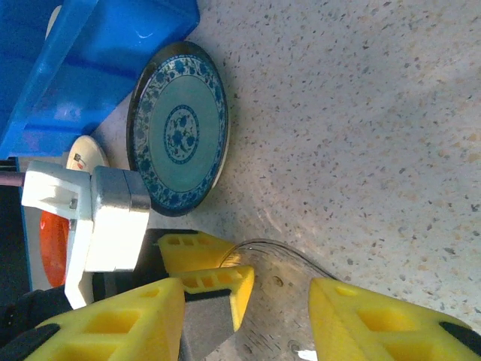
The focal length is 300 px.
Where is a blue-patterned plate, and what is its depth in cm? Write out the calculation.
Pixel: (177, 124)
Endpoints: (178, 43), (178, 215)
Span in pixels = 215 - 43 = 172 px
Physical span: about 14.7 cm
Distance from the camera = focal length * physical span / span in pixels = 300 * 14.7 / 172 = 25.6 cm
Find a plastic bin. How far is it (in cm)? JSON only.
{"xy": [64, 80], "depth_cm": 27.5}
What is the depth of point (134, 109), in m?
0.30
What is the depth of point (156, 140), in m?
0.30
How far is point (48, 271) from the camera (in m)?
0.52
